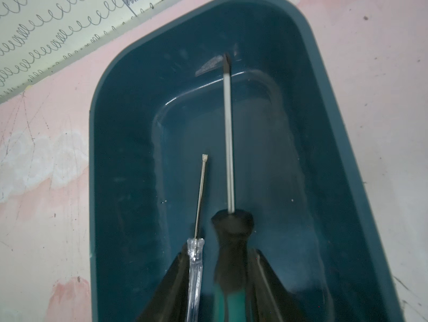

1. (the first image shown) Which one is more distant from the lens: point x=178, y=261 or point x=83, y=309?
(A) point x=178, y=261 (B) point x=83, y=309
B
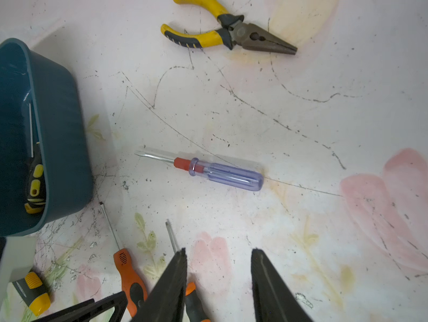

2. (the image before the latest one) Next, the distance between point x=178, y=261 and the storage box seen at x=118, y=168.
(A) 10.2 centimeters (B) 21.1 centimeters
A
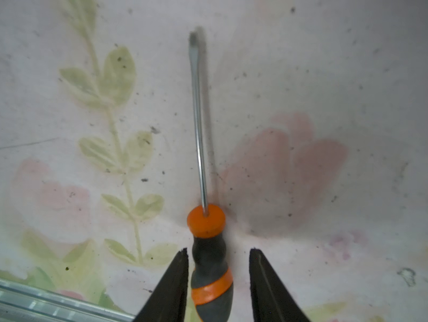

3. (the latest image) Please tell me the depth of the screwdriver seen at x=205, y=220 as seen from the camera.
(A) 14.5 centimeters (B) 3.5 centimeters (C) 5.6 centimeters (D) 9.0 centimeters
D
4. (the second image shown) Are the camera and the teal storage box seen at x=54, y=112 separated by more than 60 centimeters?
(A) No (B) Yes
A
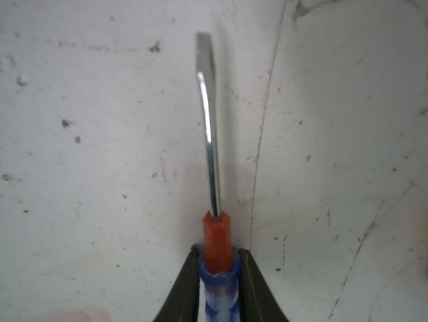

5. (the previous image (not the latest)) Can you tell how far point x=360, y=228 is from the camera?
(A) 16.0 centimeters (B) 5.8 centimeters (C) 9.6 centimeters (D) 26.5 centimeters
C
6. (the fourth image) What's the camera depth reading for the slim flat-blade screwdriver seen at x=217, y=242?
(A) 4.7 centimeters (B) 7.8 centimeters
B
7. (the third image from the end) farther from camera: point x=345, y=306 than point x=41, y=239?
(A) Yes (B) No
B
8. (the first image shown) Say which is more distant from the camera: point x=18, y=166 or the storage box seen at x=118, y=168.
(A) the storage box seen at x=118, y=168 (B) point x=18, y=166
B
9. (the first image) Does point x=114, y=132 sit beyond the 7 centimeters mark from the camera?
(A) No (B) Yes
B
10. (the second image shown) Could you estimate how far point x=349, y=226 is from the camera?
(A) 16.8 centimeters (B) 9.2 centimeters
A
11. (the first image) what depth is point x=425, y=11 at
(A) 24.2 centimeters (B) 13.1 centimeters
B
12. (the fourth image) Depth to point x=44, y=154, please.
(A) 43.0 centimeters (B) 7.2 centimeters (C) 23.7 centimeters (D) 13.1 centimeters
B
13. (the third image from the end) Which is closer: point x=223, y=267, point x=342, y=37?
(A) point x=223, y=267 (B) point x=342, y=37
B
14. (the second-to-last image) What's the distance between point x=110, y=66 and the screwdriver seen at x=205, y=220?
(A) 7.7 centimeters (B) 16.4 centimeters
A
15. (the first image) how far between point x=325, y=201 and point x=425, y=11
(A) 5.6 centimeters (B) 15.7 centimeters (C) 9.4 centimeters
B
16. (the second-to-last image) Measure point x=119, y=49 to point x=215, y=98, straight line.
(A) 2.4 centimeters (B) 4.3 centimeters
B
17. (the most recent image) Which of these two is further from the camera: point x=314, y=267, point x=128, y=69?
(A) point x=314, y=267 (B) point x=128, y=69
A
